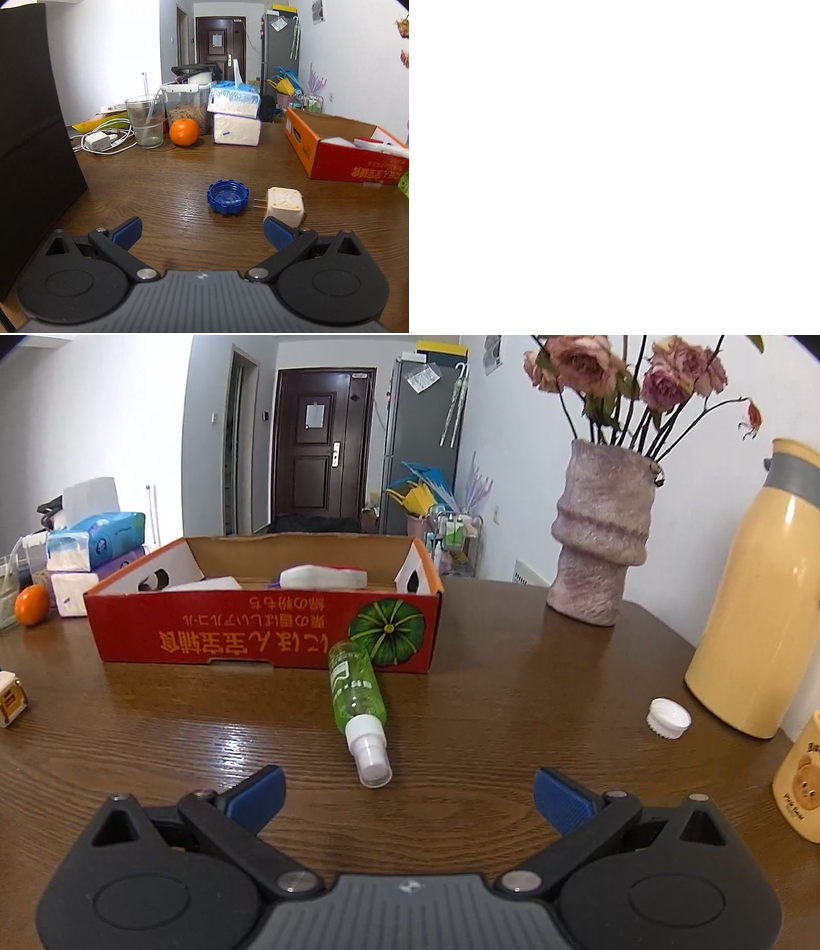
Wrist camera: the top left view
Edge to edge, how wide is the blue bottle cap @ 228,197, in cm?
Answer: 5 cm
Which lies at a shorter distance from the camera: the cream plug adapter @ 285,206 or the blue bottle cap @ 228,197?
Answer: The cream plug adapter
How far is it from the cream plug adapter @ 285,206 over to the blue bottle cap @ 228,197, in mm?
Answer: 78 mm
